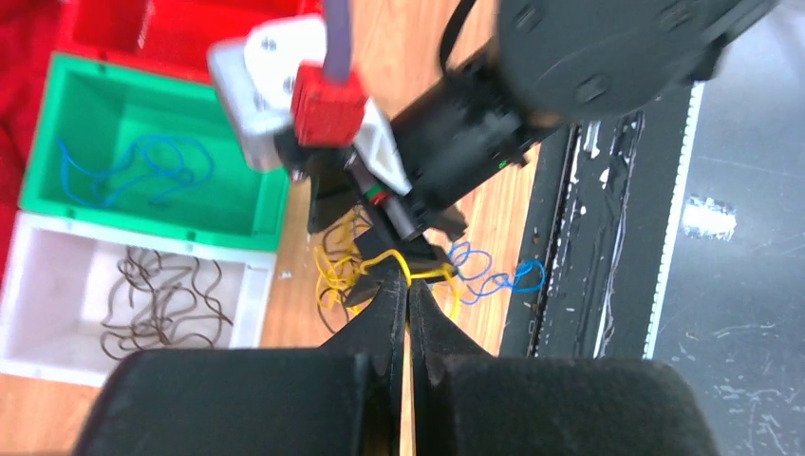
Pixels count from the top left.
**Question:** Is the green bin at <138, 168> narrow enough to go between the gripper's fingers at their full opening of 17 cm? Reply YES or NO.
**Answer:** YES

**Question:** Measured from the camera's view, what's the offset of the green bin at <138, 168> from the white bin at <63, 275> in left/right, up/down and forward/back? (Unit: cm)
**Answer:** right: 3.8 cm, up: 9.6 cm, forward: 3.9 cm

